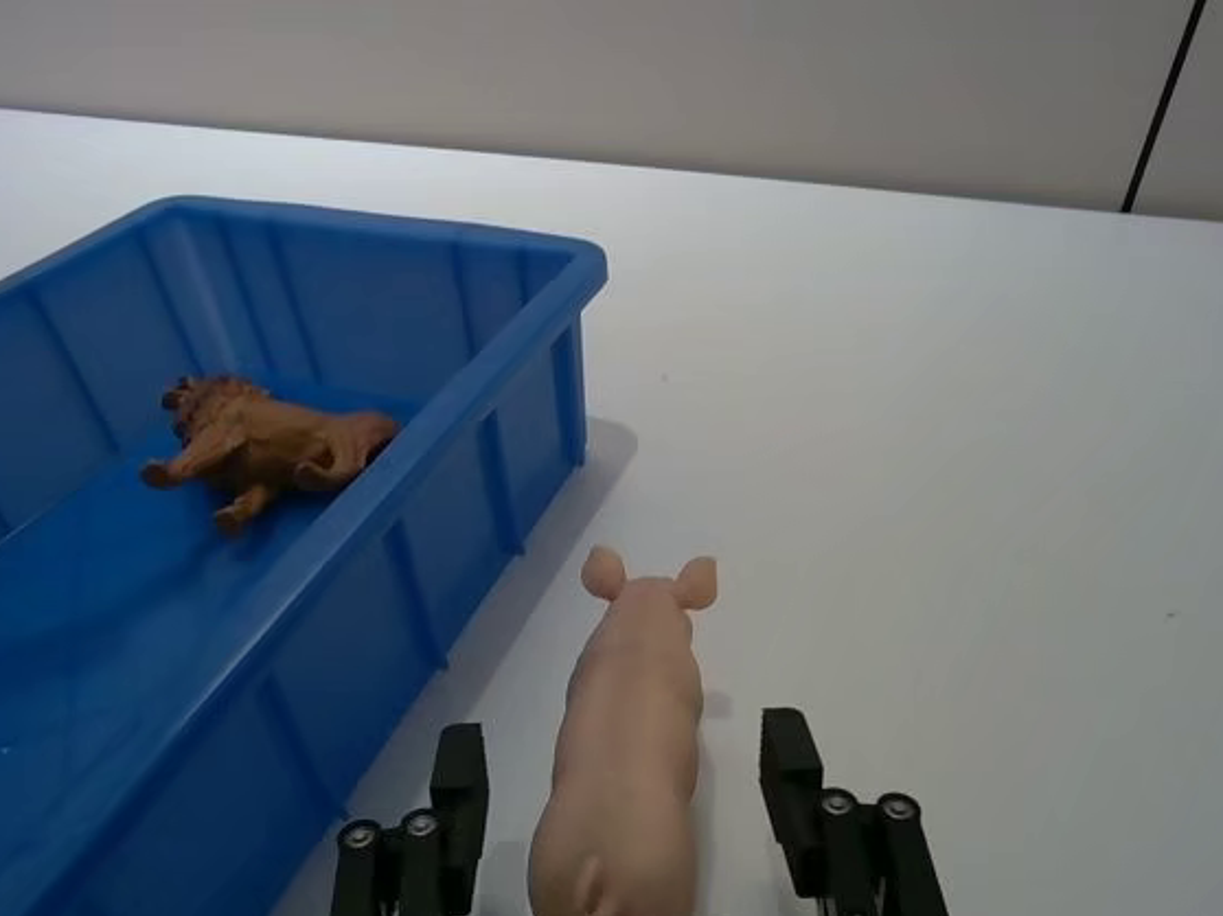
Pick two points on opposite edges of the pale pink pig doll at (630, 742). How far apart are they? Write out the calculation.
True size ≈ 2.7 cm
Opposite edges: (558, 738), (700, 746)
Apparent size = √((700 - 558)² + (746 - 738)²) = 142 px
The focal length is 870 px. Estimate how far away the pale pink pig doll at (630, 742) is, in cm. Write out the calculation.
Distance = focal length · true size / apparent size = 870 · 2.7 / 142 = 16.5 cm
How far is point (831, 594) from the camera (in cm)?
25.4
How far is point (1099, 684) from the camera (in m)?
0.225
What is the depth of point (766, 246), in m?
0.424
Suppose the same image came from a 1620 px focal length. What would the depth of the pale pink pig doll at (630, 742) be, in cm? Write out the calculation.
Distance = focal length · true size / apparent size = 1620 · 2.7 / 142 = 30.8 cm
